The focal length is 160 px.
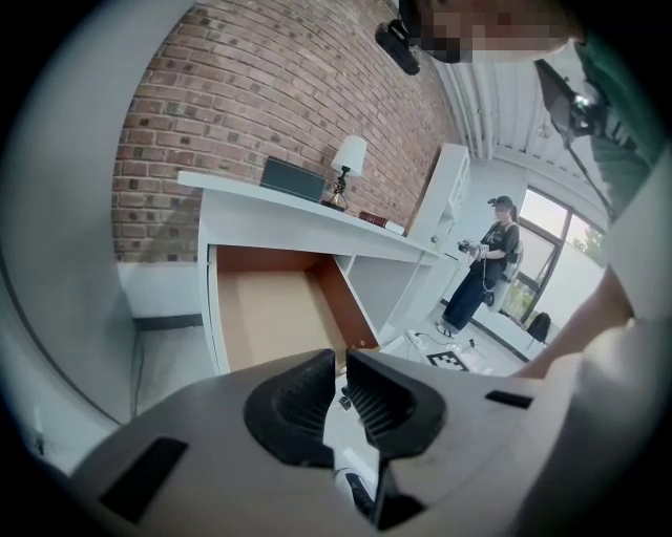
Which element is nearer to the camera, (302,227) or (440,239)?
(302,227)

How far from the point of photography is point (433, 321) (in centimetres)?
181.1

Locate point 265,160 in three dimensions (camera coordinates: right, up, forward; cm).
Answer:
(-32.1, 47.7, 58.0)

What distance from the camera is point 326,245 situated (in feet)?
1.05

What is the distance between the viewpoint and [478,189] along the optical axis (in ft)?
6.35

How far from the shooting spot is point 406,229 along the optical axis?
1.69 m

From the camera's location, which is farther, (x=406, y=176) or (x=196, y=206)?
(x=406, y=176)

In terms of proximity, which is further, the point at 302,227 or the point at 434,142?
the point at 434,142

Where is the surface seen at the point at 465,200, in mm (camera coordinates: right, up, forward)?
(2035, 1105, 2030)

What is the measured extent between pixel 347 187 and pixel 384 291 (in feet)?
2.21

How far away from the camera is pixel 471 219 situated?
208.2 cm

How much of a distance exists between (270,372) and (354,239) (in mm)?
326

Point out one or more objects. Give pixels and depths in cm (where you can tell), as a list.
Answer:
- drawer (267, 314)
- lamp (348, 164): 66.2 cm

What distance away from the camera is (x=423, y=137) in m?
1.11

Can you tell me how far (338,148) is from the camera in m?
0.75

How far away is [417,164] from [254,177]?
55.78 inches

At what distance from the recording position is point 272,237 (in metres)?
0.24

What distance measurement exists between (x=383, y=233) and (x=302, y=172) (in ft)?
1.12
